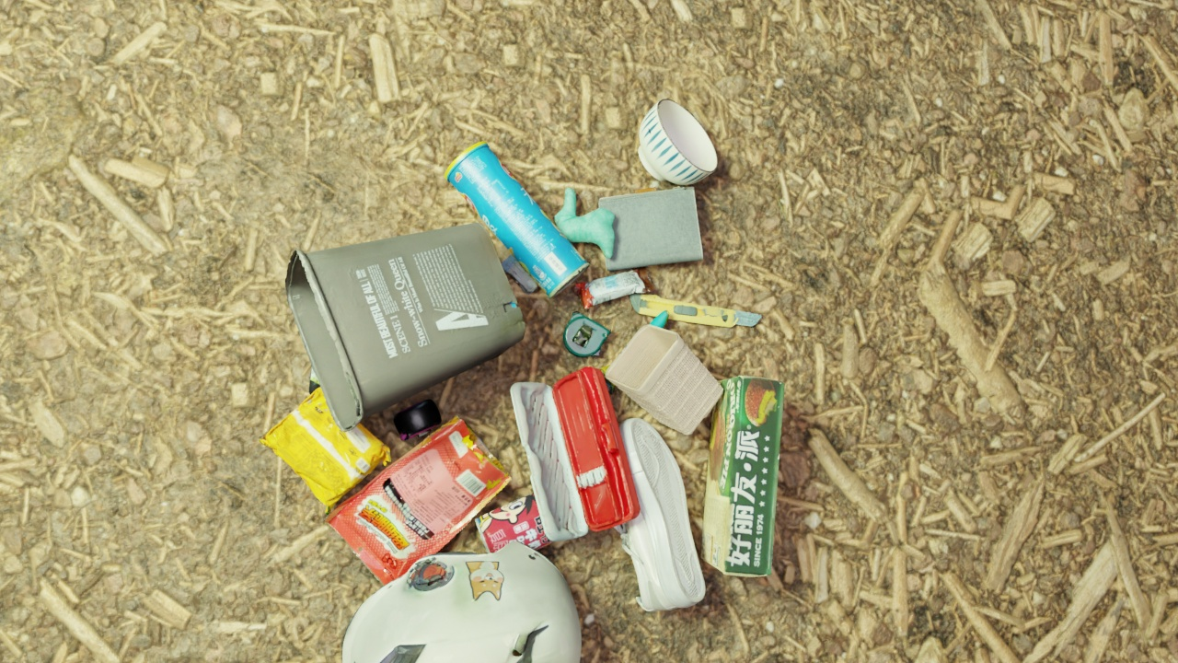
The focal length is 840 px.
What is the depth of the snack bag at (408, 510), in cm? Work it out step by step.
Endpoints: (357, 556), (488, 449)
Actual span ≈ 20.9 cm
Span in pixels = √((488 - 357)² + (556 - 449)²) = 169 px
Distance = focal length × actual span / span in pixels = 840 × 20.9 / 169 = 103.9 cm
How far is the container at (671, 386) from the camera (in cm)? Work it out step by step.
Endpoints: (626, 344), (709, 413)
Actual span ≈ 13.6 cm
Span in pixels = √((709 - 626)² + (413 - 344)²) = 108 px
Distance = focal length × actual span / span in pixels = 840 × 13.6 / 108 = 105.8 cm
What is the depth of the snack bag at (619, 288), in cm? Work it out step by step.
Endpoints: (579, 296), (648, 276)
Actual span ≈ 9.5 cm
Span in pixels = √((648 - 579)² + (296 - 276)²) = 72 px
Distance = focal length × actual span / span in pixels = 840 × 9.5 / 72 = 110.8 cm
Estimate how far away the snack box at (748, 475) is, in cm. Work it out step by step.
Endpoints: (749, 377), (735, 576)
Actual span ≈ 25.3 cm
Span in pixels = √((749 - 735)² + (576 - 377)²) = 199 px
Distance = focal length × actual span / span in pixels = 840 × 25.3 / 199 = 106.8 cm
